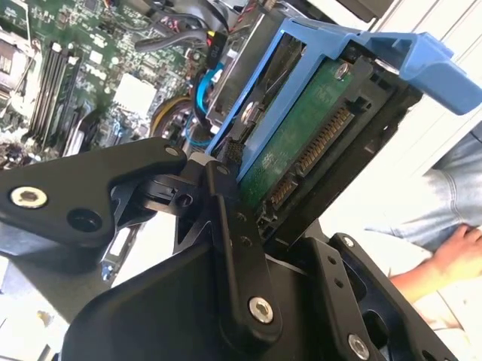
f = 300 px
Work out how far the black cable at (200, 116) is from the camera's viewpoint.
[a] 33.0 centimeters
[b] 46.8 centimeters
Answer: [a]
